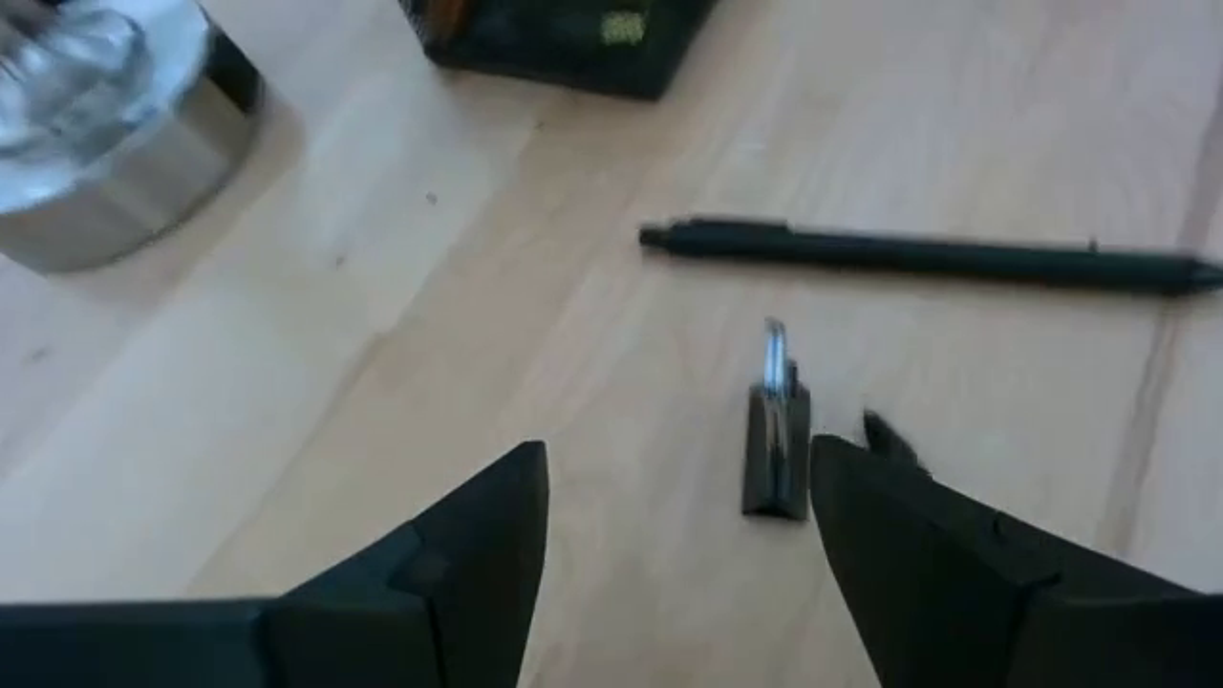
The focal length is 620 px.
Input: Okay, and how long is the small black clip @ (774, 438)? Use cm.
Output: It measures roughly 4.5cm.
Input: Give me the depth of the small black clip @ (774, 438). Use cm.
Output: It's 14.6cm away.
Input: What's the small black clip @ (774, 438)'s width? Use cm.
Output: Close to 1.5cm.
